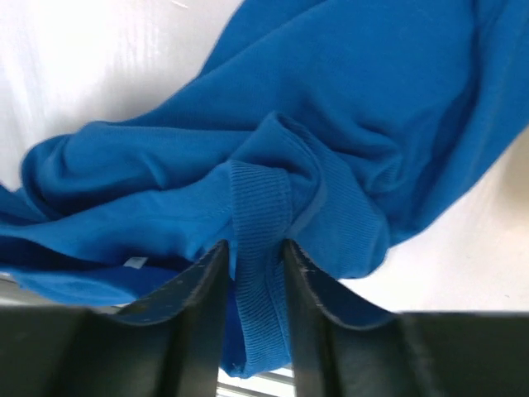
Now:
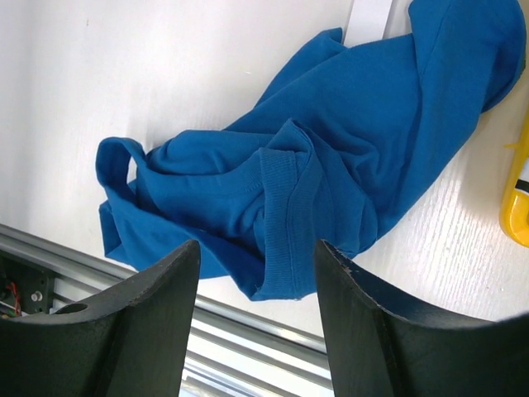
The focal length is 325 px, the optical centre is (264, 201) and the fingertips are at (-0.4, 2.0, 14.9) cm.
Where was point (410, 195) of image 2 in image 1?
[438, 206]
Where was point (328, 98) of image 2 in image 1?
[329, 69]
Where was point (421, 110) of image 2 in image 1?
[480, 85]
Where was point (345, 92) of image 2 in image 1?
[357, 59]
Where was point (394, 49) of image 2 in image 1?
out of view
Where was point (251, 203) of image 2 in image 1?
[217, 234]
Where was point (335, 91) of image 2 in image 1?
[342, 58]
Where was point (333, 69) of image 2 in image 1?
[339, 19]
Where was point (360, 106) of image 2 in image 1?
[380, 82]
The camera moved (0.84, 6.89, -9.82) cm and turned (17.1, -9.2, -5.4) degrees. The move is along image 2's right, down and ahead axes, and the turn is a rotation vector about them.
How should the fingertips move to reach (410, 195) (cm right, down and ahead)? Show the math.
Match in image 1: (438, 206)
Lens distortion: small
Corrected for the turn = (438, 206) rotated by (-17.1, 9.2, 5.4) degrees = (520, 336)
Shift in y = 336 - 195 = 141 px
Pixels from centre = 336 - 201 = 135 px
Depth = (focal length × move down - pixels from centre × move ahead) / shift = (325 × 6.89 - 135 × (-9.82)) / 141 = (2239.25 - (-1325.7)) / 141 = 3564.95 / 141 = 25.3 cm
Right of the camera ≈ 11.5 cm
Down from the camera ≈ -0.4 cm
Offset = (right, down, depth) - fingertips = (11.5, -0.4, 25.3) - (-0.4, 2.0, 14.9) = (11.9, -2.4, 10.4) cm
If I closed now, would that point be between the fingertips? no
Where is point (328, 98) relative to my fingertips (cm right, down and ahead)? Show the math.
Match in image 1: (329, 69)
Lens distortion: small
Corrected for the turn = (329, 69) rotated by (-17.1, 9.2, 5.4) degrees = (387, 178)
Shift in y = 178 - 98 = 80 px
Pixels from centre = 178 - 201 = -23 px
Depth = (focal length × move down - pixels from centre × move ahead) / shift = (325 × 6.89 - (-23) × (-9.82)) / 80 = (2239.25 - 225.86) / 80 = 2013.39 / 80 = 25.2 cm
Right of the camera = (x - centre x) × depth / focal length = (328 - 264) × 25.2 / 325 = 5.0 cm
Down from the camera = (y - centre y) × depth / focal length = (98 - 201) × 25.2 / 325 = -8.0 cm
Offset = (right, down, depth) - fingertips = (5.0, -8.0, 25.2) - (-0.4, 2.0, 14.9) = (5.4, -10.0, 10.3) cm
If I closed now, would that point be between the fingertips? no
